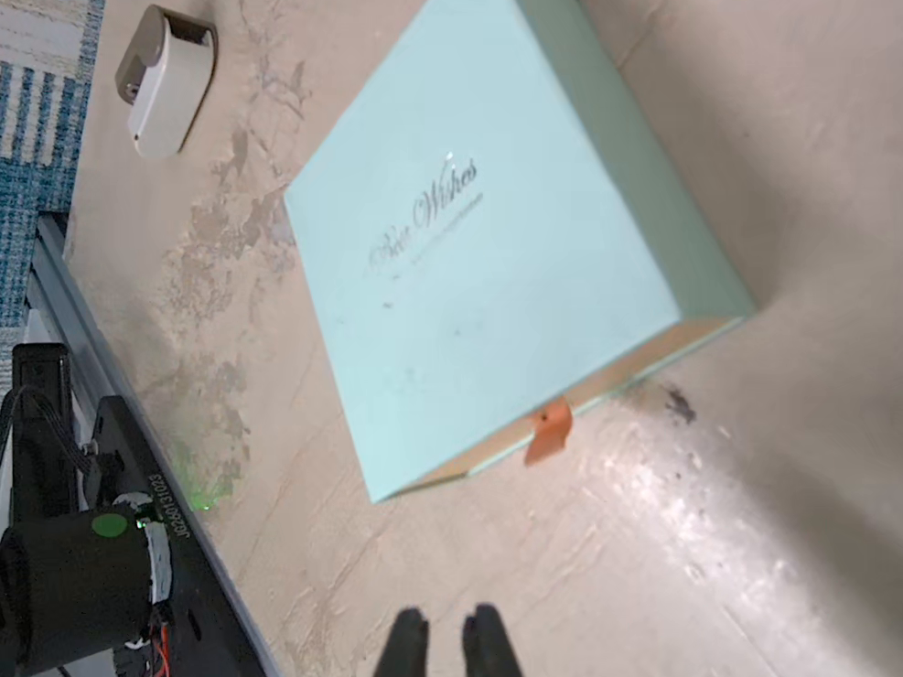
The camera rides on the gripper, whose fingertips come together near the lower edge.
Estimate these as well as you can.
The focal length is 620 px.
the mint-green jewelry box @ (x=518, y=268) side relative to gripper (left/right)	right
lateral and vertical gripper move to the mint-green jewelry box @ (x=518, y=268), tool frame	right 0.014 meters and up 0.038 meters
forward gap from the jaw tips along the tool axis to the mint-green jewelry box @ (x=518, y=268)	0.050 meters
